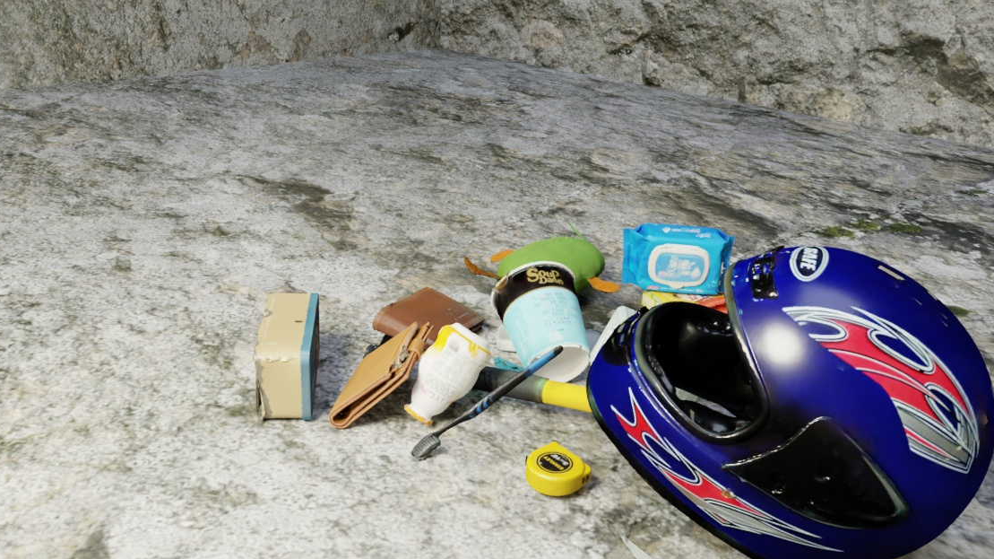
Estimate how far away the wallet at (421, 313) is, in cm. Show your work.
Endpoints: (379, 310), (480, 328)
True size: about 13.2 cm
Apparent size = sqrt((480 - 379)^2 + (328 - 310)^2) = 103 px
Focal length: about 820 px
Depth = focal length * true size / apparent size = 820 * 13.2 / 103 = 105.1 cm
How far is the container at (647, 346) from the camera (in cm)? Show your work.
Endpoints: (589, 371), (711, 371)
True size: about 13.6 cm
Apparent size = 711 - 589 = 122 px
Depth = focal length * true size / apparent size = 820 * 13.6 / 122 = 91.4 cm
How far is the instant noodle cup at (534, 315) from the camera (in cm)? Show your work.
Endpoints: (552, 262), (553, 380)
True size: about 14.2 cm
Apparent size = sqrt((553 - 552)^2 + (380 - 262)^2) = 118 px
Depth = focal length * true size / apparent size = 820 * 14.2 / 118 = 98.7 cm
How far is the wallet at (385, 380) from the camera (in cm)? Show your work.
Endpoints: (329, 413), (428, 333)
True size: about 14.0 cm
Apparent size = sqrt((428 - 329)^2 + (413 - 333)^2) = 127 px
Depth = focal length * true size / apparent size = 820 * 14.0 / 127 = 90.4 cm
